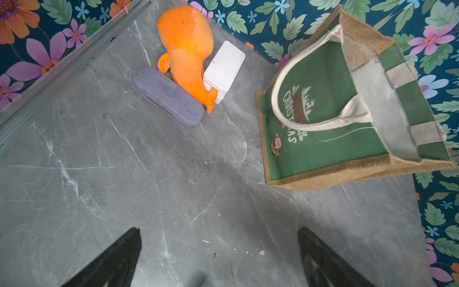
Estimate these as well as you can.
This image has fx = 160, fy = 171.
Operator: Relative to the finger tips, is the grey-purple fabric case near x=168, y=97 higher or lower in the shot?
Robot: higher
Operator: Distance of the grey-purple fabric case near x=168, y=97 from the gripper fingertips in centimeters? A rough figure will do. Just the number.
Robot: 29
